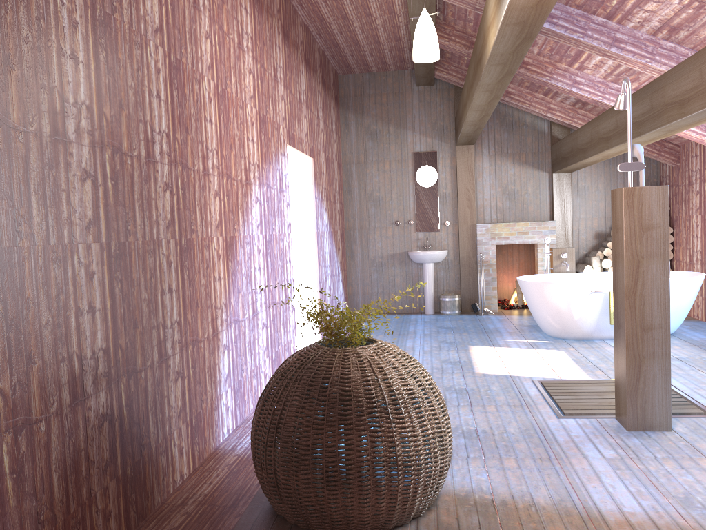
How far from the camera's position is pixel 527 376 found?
515 centimetres

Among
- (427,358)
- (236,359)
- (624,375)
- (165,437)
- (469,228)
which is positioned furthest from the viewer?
(469,228)

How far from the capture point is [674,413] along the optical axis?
4012 mm

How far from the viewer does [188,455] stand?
3.35 m

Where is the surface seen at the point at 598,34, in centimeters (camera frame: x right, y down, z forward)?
(208, -195, 519)

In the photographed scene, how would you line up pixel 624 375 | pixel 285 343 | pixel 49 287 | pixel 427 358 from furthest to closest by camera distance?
1. pixel 427 358
2. pixel 285 343
3. pixel 624 375
4. pixel 49 287

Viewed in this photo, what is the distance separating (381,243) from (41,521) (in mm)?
7445

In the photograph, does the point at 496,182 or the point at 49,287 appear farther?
the point at 496,182

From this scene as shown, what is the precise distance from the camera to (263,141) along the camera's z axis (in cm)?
505

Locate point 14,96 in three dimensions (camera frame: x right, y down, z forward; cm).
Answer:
(-113, -56, 205)

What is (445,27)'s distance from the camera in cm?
684

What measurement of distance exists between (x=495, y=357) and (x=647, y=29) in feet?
10.4

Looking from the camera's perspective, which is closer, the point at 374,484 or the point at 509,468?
the point at 374,484

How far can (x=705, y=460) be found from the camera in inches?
127

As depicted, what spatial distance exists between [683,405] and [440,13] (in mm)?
4607

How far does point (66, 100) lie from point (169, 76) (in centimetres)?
102

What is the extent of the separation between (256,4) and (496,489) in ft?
13.4

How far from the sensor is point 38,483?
2.10 m

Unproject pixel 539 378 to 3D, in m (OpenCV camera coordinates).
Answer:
(1.55, 0.94, 5.07)

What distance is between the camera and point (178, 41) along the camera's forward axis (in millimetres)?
3423

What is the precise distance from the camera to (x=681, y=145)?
314 inches

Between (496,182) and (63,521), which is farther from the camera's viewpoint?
(496,182)

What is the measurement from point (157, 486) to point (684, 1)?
4.67 meters
